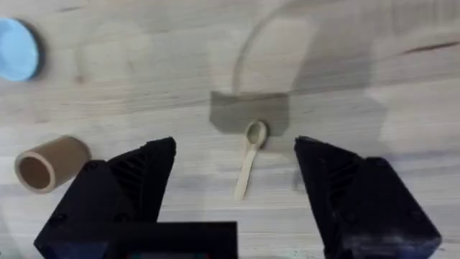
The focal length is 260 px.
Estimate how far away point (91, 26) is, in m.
0.320
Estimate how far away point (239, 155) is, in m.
0.330
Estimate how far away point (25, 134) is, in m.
0.383
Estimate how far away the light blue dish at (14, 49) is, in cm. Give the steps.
True span ≈ 7.4 cm
Edge pixels: (19, 21), (19, 80)
Span in pixels = 80 − 21 = 59 px
Distance = focal length × true span ÷ span in pixels = 260 × 7.4 ÷ 59 = 32.6 cm
